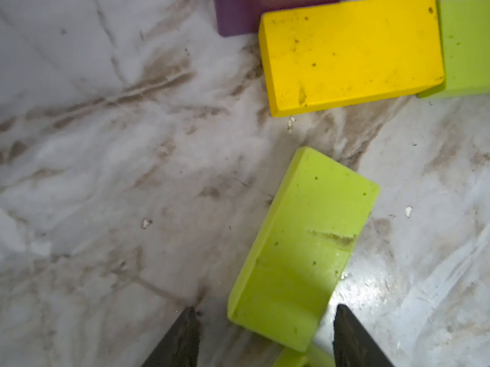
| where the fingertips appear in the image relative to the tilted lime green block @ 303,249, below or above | below |
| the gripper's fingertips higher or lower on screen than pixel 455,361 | higher |
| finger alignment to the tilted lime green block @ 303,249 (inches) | 0.5 right, then 1.1 up |
